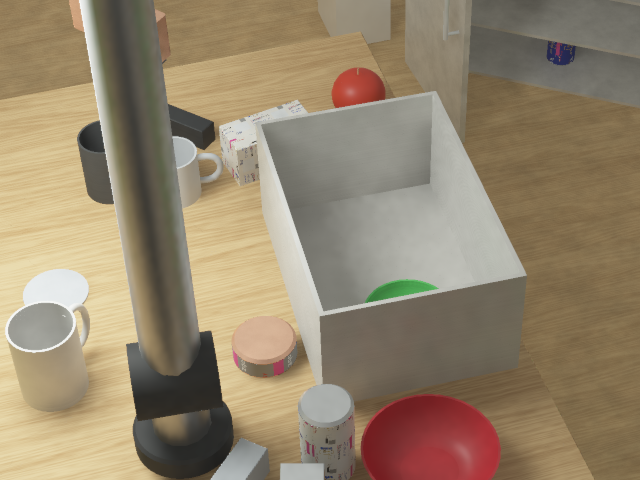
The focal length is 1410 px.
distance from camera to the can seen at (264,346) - 6 ft
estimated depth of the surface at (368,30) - 11 ft
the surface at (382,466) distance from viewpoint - 6 ft
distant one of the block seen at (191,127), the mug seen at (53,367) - the block
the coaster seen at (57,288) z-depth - 6 ft
